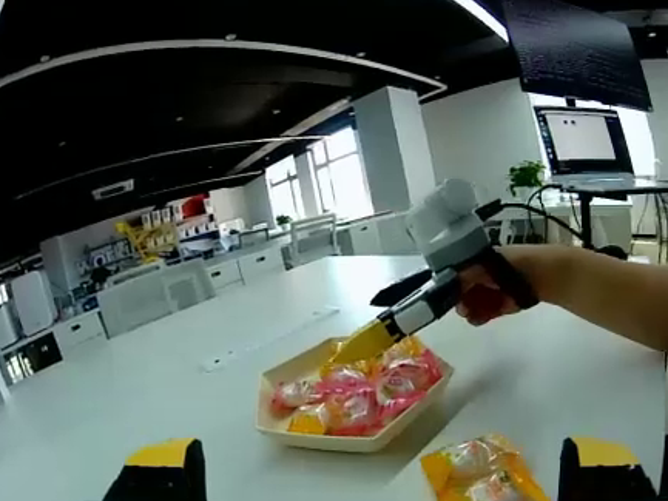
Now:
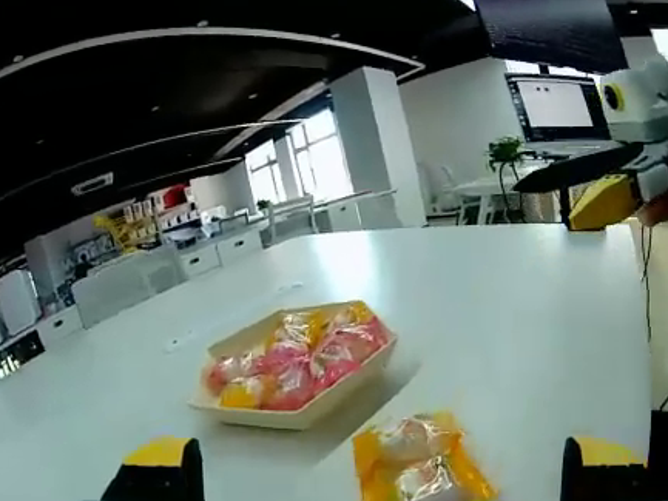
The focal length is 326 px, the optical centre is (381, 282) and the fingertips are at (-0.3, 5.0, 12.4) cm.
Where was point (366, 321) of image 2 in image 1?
[420, 353]
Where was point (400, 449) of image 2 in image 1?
[468, 467]
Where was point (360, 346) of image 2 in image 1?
[419, 377]
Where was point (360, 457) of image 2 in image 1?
[432, 475]
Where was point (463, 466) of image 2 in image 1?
[522, 478]
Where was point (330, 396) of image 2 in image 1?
[400, 423]
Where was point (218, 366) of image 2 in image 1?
[278, 391]
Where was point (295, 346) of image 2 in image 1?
[354, 375]
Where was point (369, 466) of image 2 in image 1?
[443, 482]
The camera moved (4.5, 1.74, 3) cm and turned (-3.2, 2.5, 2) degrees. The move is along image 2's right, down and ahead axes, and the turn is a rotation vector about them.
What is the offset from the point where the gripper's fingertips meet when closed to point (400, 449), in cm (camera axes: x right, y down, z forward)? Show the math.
Same point in image 1: (468, 467)
Lens distortion: too large to triangulate
Depth by eye ≈ 17.3 cm
Right of the camera ≈ 1.1 cm
Down from the camera ≈ 9.8 cm
From the fingertips = (right, down, depth) − fingertips = (1.1, 9.8, 17.3) − (-0.3, 5.0, 12.4) = (1.4, 4.8, 4.9) cm
Would closing now pinch that exact spot? no
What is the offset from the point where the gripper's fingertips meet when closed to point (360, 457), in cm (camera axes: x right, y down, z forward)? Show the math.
Same point in image 1: (432, 475)
Lens distortion: too large to triangulate
Depth by eye ≈ 17.7 cm
Right of the camera ≈ -1.3 cm
Down from the camera ≈ 10.6 cm
From the fingertips = (right, down, depth) − fingertips = (-1.3, 10.6, 17.7) − (-0.3, 5.0, 12.4) = (-1.0, 5.6, 5.3) cm
Would closing now pinch that exact spot? no
